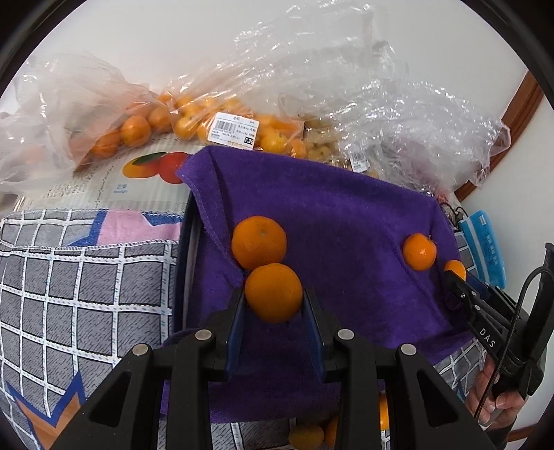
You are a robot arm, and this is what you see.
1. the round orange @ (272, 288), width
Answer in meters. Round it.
To grasp the round orange @ (272, 288), the gripper must open about 0.03 meters.
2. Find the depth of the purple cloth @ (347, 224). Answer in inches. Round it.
The purple cloth @ (347, 224) has a depth from the camera of 8 inches.
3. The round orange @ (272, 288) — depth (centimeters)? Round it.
Measured from the camera, the round orange @ (272, 288) is 11 centimeters away.
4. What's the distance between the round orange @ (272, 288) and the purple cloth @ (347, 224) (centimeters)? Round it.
The round orange @ (272, 288) and the purple cloth @ (347, 224) sit about 14 centimeters from each other.
